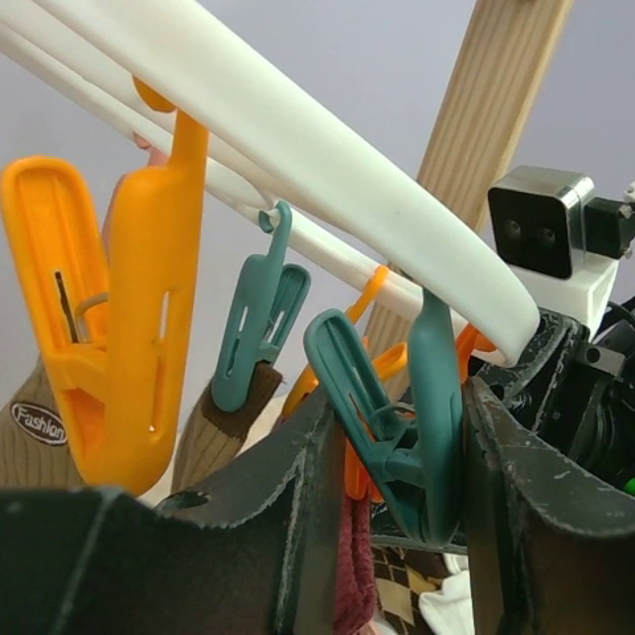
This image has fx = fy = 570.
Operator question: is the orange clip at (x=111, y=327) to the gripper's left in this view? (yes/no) yes
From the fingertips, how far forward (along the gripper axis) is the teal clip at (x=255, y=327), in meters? 0.020 meters
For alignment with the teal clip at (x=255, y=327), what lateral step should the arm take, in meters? left by 0.041 meters
